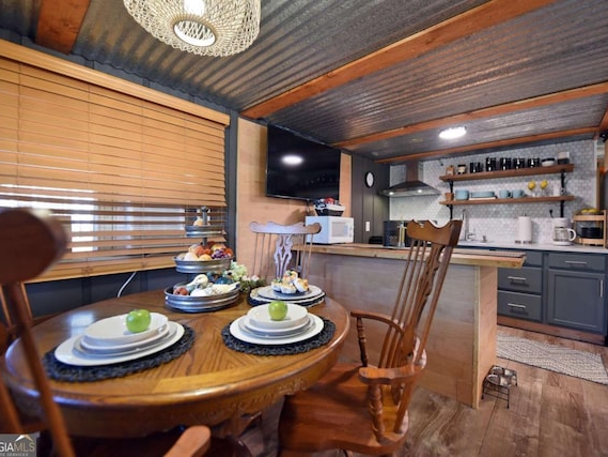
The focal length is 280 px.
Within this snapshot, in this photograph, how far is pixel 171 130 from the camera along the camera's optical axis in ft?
7.53

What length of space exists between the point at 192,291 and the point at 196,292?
1.1 inches

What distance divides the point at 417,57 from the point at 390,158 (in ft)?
8.61

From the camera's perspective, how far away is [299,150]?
125 inches

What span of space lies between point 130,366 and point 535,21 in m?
2.45

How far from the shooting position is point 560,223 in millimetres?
3378

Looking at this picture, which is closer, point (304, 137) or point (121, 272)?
point (121, 272)

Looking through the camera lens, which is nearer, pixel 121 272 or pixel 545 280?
pixel 121 272

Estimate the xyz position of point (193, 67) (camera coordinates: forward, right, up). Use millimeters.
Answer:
(2080, -814, 1190)

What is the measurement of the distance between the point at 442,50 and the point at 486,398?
7.64ft

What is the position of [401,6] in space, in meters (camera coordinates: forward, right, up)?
(1.45, 0.51, 1.16)

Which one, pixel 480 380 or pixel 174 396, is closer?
pixel 174 396

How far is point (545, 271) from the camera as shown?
295 cm

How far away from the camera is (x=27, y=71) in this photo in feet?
5.54

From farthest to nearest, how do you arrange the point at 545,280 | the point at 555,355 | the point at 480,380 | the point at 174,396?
the point at 545,280, the point at 555,355, the point at 480,380, the point at 174,396

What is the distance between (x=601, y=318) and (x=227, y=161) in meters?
3.95

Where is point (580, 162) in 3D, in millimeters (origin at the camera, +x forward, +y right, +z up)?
(3386, 3445, 826)

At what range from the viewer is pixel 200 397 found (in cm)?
66

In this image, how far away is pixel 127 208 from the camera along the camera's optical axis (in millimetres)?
2109

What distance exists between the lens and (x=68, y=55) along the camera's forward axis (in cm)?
187

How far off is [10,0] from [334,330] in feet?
7.54

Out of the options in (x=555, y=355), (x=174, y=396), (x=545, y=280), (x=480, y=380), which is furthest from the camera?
(x=545, y=280)

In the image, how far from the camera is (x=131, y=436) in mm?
641
